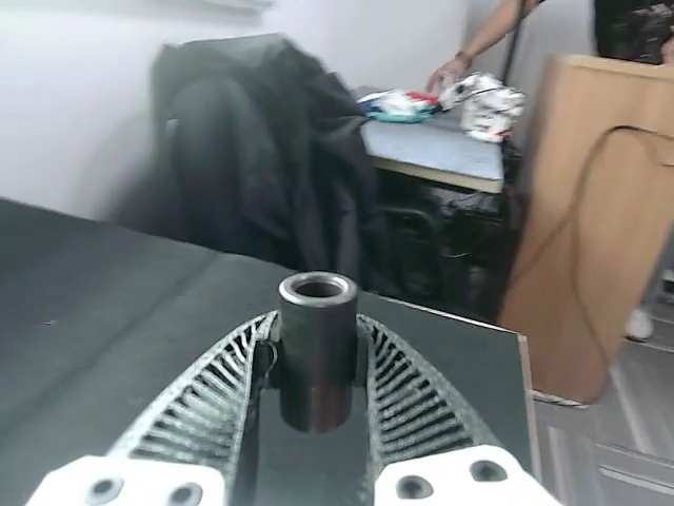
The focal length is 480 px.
**Give me the depth of the dark sleeve @ [316, 369]. Report lengths in mm. A rough figure will do. Answer in JSON.**
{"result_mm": 119}

**Please tell me whether the spot at pixel [424, 111] or the spot at pixel [506, 378] is farther from the camera. Answer in JSON.**
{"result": "spot at pixel [424, 111]"}

**Can you measure the spot at pixel [520, 273] to the dark sleeve @ [316, 369]? Report lengths in mm. A rough figure will do. Answer in JSON.**
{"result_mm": 1189}

**What depth does the camera see the spot at pixel [263, 224] at? Report lengths in mm. A rough figure will do. Answer in JSON.**
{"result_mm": 727}

**Depth to the spot at pixel [223, 64], please. Report lengths in mm. A rough figure will do. Answer in JSON.**
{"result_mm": 707}

**Say whether the spot at pixel [436, 214] is located less than 850 millimeters from the camera that shot this. Answer in JSON.**
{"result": false}

**Camera distance of the spot at pixel [282, 150]? Report lengths in mm. A rough figure will do. Answer in JSON.**
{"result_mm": 768}

**How much distance separates the camera from the spot at pixel [520, 273]? Report lengths in mm. A rough figure will do. Answer in JSON.**
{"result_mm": 1206}

